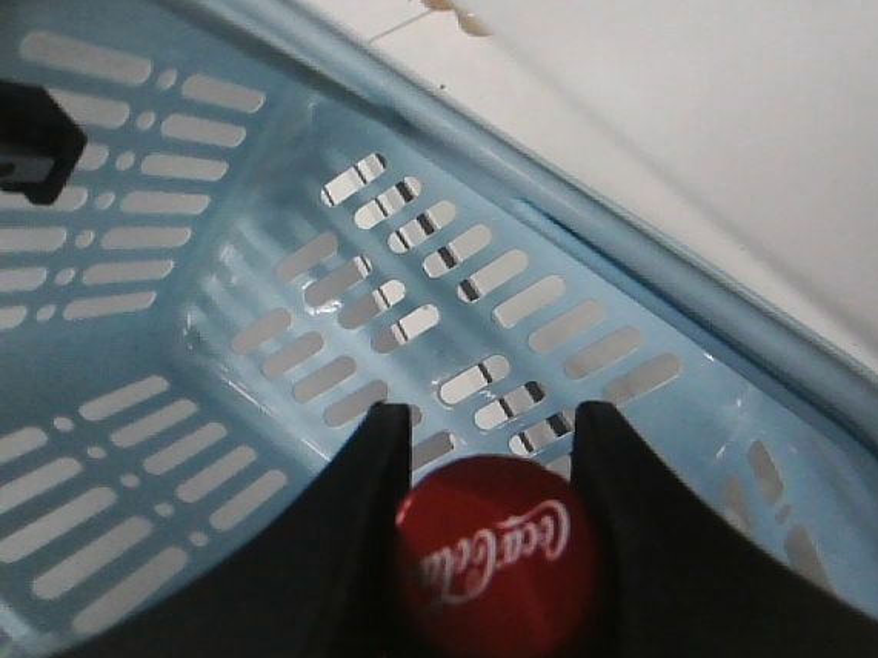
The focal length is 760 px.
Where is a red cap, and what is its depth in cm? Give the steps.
Position in the image: (497, 546)
Opposite edges: (397, 558), (598, 558)
Size in the image = 598 - 397 = 201 px
True size ≈ 2.5 cm
Distance from the camera = focal length × true size / size in the image = 760 × 2.5 / 201 = 9.5 cm
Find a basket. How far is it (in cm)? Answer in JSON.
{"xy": [285, 243], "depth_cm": 35.0}
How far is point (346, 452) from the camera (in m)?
0.099
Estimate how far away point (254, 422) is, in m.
0.348
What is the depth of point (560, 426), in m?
0.306
